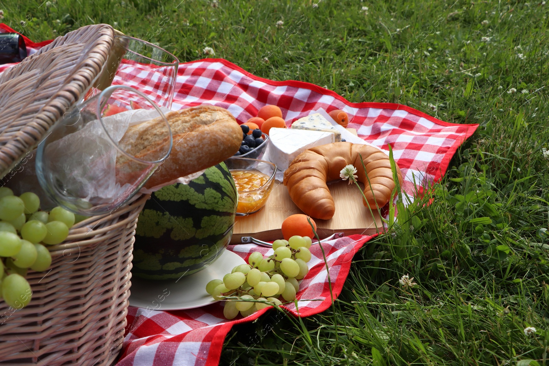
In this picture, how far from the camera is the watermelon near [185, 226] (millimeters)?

781

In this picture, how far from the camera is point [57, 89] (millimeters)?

565

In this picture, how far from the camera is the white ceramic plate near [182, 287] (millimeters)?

821

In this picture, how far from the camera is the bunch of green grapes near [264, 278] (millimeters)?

782

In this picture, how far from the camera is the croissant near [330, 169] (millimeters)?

1035

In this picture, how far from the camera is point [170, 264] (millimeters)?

785

